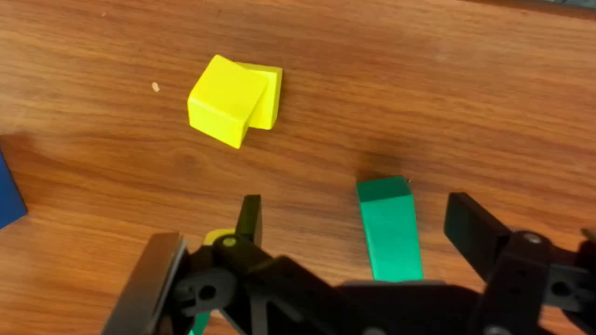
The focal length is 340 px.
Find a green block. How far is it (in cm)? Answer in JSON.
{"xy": [385, 197], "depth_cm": 19.0}
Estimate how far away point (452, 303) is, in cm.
9.1
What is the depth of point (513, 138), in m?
0.200
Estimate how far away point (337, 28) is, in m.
0.189
